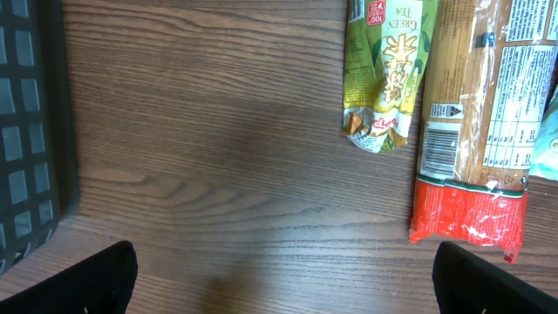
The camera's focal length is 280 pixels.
How far do I shift left or right to line up with the teal packet at (545, 153)? Measure in cm.
Answer: 19.6 centimeters right
How far do I shift left or right to line up with the green packet at (390, 26)? Measure in cm.
Answer: 7.3 centimeters right
How far in front of the tool tip does the teal packet at (545, 153) sit along the gripper's axis, ignoring sideways offset? Measure in cm.
Answer: 11.7 centimeters
